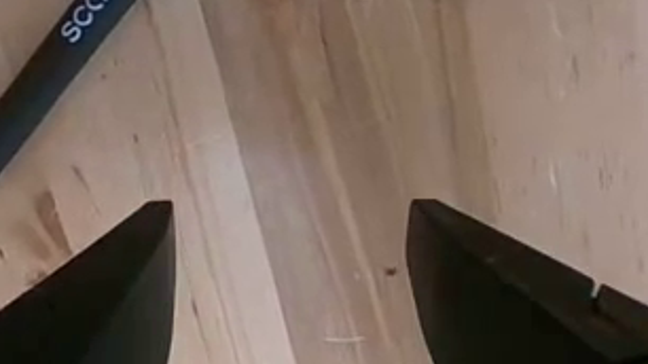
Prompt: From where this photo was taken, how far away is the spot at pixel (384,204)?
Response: about 15.8 centimeters

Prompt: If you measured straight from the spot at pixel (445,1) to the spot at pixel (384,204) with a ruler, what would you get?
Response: about 4.6 centimeters

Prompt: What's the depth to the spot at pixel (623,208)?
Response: about 16.3 centimeters

